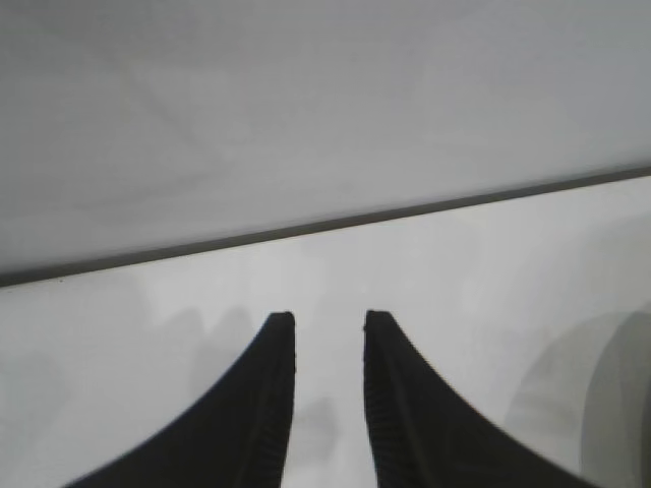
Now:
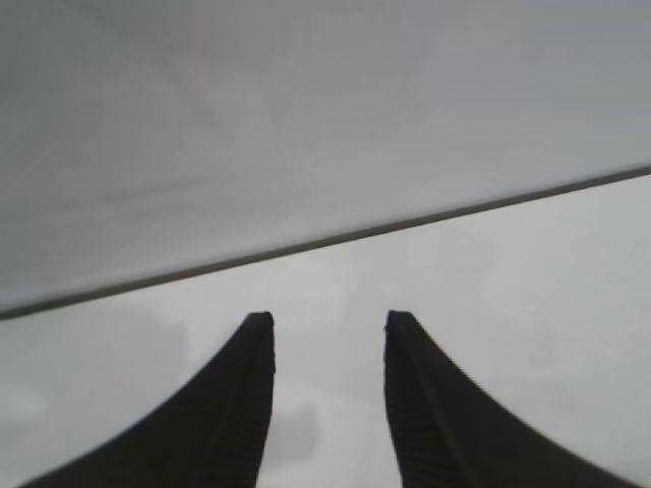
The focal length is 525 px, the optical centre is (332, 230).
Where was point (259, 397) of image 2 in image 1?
on the gripper
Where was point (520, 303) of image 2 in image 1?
[525, 311]
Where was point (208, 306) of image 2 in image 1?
[148, 296]
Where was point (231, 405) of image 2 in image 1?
on the gripper
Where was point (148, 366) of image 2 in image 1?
[62, 370]
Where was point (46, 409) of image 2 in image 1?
out of view
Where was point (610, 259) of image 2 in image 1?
[626, 266]
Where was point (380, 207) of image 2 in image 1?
[371, 188]
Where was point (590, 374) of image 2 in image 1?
[599, 398]
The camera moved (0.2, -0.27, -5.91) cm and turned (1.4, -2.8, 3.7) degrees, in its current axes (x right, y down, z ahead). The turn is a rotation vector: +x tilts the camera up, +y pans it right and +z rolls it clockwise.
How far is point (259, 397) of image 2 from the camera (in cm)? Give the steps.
Same point in image 1: it moves with the camera, so can't triangulate
Estimated depth ≈ 9.9 cm
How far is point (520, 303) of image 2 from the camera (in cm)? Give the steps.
Same point in image 1: (525, 311)
Lens distortion: small
Corrected for the turn = (525, 311) rotated by (-1.4, 2.8, -3.7) degrees = (561, 312)
Disparity in x = 561 − 520 = 41 px
Pixels from centre = 561 − 332 = 229 px
Depth = (focal length × move right − pixels from centre × move ahead) / disparity = (525 × 0.2 − 229 × (-5.91)) / 41 = (105 − (-1353.39)) / 41 = 1458.39 / 41 = 35.6 cm
